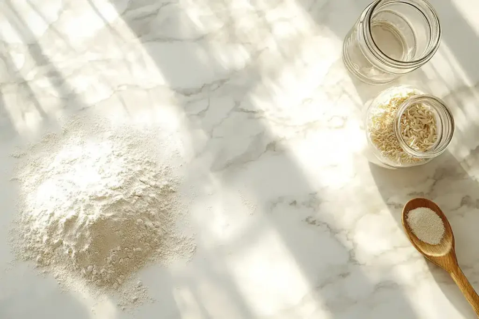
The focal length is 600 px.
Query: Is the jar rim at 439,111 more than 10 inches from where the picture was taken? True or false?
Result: True
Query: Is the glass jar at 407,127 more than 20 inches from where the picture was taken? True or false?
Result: True
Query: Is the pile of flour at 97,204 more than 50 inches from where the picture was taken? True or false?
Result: False
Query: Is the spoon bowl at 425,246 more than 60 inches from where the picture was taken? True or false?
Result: False
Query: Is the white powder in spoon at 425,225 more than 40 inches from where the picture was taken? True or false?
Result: False
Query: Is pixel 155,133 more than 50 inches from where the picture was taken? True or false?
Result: False
